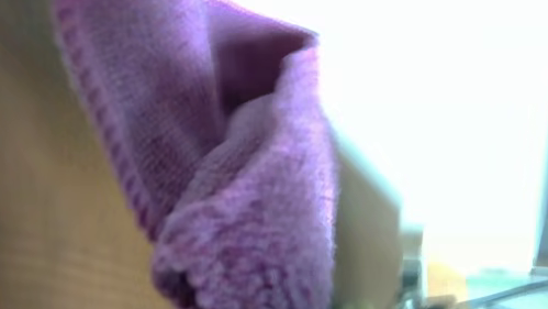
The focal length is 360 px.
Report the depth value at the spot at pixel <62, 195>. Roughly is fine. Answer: 11in
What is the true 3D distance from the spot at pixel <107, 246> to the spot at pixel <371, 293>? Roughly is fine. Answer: 27in
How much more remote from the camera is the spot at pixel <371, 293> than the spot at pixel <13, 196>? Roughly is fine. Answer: 23in
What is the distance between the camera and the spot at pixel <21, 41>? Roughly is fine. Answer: 10in
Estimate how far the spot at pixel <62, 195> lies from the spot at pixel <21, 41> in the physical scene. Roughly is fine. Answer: 5in
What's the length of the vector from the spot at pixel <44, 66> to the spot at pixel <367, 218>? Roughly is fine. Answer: 29in
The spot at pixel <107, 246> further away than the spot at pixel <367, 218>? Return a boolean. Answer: false
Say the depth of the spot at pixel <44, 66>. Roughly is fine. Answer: 11in
